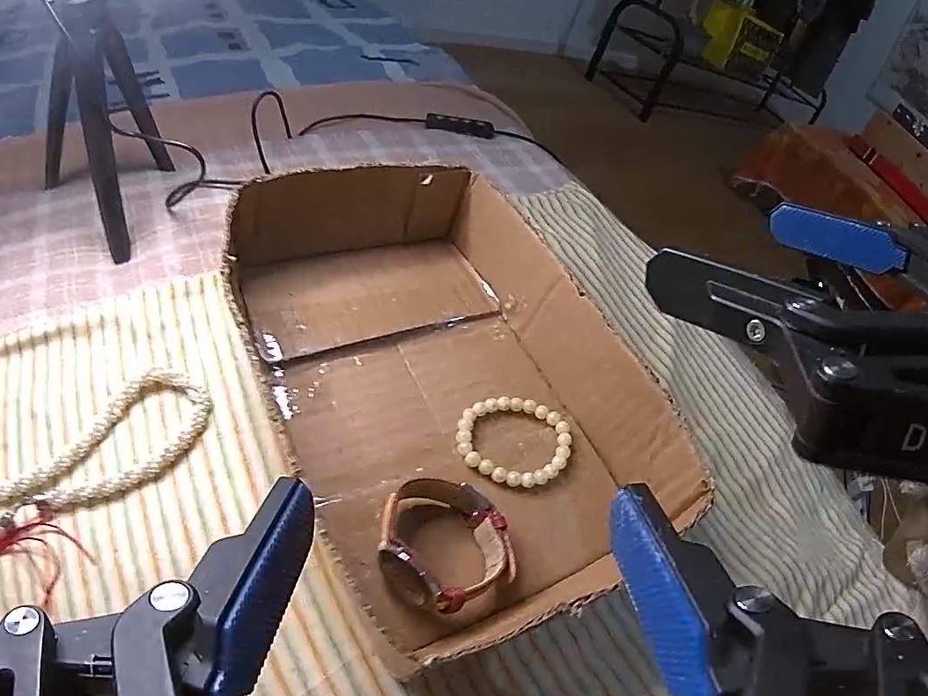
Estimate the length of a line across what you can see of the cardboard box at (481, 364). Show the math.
Physical span ≈ 18.0 cm
Endpoints: (289, 451), (598, 312)
Apparent span = √((598 − 289)² + (451 − 312)²) = 339 px
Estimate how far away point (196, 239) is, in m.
0.338
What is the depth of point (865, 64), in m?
2.154
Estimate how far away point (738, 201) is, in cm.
149.0
